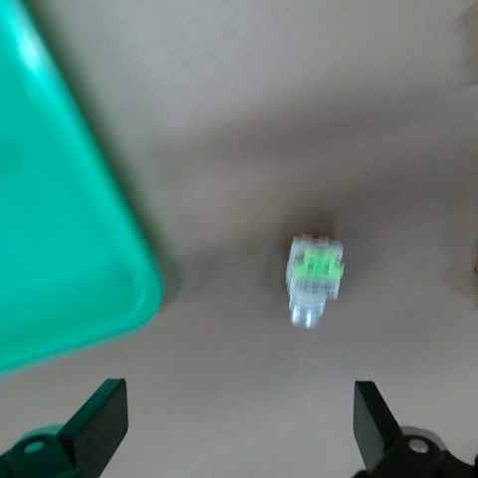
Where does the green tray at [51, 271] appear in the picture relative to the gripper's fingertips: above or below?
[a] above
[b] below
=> [a] above
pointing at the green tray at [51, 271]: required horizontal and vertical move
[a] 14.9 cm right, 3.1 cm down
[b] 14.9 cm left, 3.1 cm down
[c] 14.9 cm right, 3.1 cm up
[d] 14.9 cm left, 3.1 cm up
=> [d] 14.9 cm left, 3.1 cm up
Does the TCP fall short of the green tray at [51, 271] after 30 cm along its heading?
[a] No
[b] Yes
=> [a] No
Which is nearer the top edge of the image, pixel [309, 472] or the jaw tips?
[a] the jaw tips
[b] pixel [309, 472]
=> [a] the jaw tips
